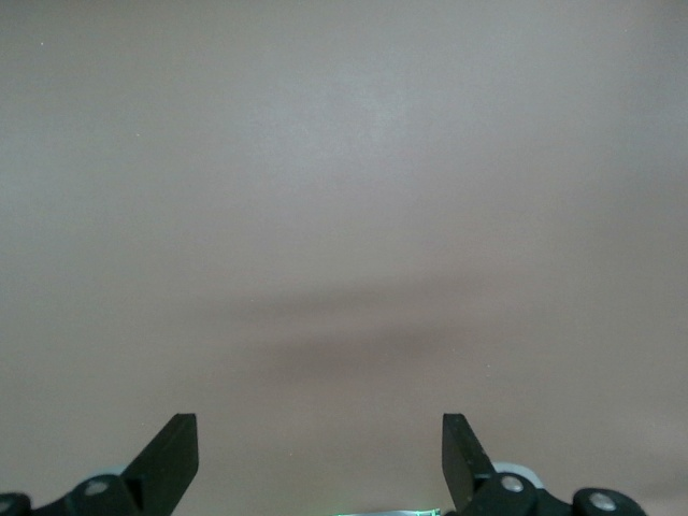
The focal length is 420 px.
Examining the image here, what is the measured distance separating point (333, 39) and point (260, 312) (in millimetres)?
397

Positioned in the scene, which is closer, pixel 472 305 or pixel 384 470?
pixel 472 305

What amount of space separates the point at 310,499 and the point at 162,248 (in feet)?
1.536

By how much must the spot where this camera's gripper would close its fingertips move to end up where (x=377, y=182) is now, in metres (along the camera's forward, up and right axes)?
(0.427, 0.176, 0.054)

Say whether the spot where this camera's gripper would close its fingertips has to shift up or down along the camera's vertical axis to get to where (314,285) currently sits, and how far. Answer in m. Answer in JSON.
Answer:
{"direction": "up", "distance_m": 0.029}

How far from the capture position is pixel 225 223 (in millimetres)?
601

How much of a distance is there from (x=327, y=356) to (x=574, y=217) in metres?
0.418

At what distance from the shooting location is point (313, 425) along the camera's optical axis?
66.0 cm

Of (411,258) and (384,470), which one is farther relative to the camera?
(384,470)

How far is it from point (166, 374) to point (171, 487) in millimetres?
572

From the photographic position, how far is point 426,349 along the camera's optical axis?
25.09 inches

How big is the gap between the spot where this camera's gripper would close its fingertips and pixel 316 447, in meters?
0.557

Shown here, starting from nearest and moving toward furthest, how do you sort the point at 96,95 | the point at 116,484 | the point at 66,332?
1. the point at 116,484
2. the point at 96,95
3. the point at 66,332

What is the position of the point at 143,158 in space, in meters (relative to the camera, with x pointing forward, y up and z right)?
(0.584, 0.147, -0.288)

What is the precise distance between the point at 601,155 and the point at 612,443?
45.7cm

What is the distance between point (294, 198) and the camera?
23.43 inches

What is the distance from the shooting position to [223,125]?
0.576 m

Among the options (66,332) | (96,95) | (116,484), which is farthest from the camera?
(66,332)

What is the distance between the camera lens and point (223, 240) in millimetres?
606

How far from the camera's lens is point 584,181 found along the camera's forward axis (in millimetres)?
591

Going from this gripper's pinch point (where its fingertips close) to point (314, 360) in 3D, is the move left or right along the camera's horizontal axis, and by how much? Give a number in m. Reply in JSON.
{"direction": "left", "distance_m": 0.040}

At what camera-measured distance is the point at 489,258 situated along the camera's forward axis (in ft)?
2.007

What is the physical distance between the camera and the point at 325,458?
67.1 cm

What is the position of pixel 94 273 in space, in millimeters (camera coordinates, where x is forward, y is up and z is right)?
(614, -16, -376)

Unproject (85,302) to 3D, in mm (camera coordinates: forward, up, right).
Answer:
(623, -60, -395)

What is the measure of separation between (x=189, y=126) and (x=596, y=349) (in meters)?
0.687

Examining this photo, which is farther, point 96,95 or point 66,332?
point 66,332
